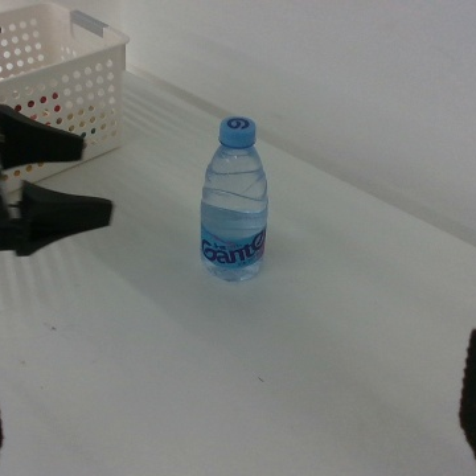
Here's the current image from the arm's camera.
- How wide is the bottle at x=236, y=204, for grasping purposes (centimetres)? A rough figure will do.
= 6
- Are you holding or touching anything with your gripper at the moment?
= No, the dark fingers on the left are open and don't appear to be holding anything.
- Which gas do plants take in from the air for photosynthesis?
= Carbon dioxide
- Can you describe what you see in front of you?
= A small clear water bottle with a blue cap and a blue label stands on a white surface. A white plastic basket with round holes sits in the upper left corner, and a plain pale wall runs along the back. Dark gripper fingers reach in from the left, with more dark shapes at the lower edges.
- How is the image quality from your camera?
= The picture is a bit soft and grainy, with fairly dim, even lighting.
